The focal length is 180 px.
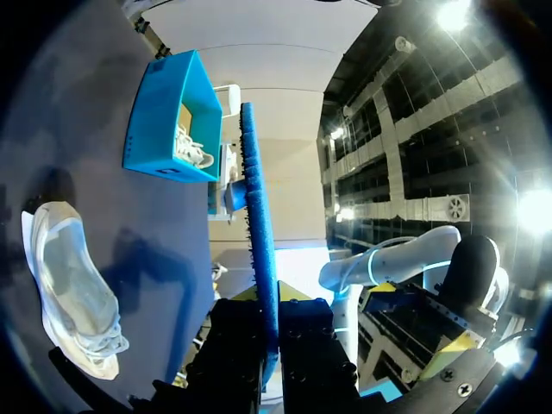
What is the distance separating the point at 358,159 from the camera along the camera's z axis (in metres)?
4.721

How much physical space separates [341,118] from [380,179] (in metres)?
2.824

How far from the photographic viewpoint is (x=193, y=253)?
0.723 m

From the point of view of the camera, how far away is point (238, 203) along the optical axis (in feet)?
6.547

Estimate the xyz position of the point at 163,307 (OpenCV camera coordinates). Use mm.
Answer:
(-332, 288, 417)

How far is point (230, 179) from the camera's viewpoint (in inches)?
72.31

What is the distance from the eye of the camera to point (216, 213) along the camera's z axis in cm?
167.8

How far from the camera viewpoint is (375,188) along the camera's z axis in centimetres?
422.7

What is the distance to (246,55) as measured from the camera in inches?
53.63

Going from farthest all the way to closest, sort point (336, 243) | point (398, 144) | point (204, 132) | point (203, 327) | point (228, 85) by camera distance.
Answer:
point (336, 243)
point (398, 144)
point (228, 85)
point (203, 327)
point (204, 132)

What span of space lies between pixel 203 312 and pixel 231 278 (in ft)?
4.524

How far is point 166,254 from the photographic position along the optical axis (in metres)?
0.490

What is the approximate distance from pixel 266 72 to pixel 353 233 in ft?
15.950

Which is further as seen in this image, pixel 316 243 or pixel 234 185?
pixel 316 243

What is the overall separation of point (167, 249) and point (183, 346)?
0.370 meters

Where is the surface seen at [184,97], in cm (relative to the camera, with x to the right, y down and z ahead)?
(-31.4, -39.8, 48.8)

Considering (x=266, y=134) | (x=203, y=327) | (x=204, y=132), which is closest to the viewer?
(x=204, y=132)

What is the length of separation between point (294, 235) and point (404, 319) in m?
3.617

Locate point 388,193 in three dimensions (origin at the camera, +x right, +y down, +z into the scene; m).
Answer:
(2.753, -0.425, 3.775)

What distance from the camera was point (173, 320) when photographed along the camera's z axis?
458mm

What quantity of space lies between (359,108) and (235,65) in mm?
4298

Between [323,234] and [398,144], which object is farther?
[398,144]
